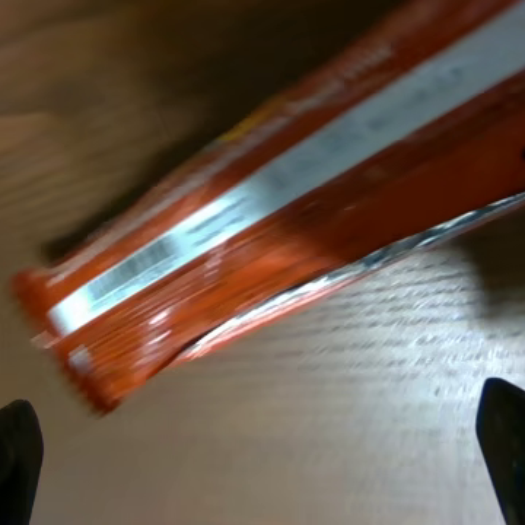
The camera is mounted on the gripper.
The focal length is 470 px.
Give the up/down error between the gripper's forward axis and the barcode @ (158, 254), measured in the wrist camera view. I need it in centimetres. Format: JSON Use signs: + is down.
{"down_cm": -2.4}
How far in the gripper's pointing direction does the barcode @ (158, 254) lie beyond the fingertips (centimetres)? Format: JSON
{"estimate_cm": 3.5}
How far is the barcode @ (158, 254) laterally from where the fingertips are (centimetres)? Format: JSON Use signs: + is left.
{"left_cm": 2.2}
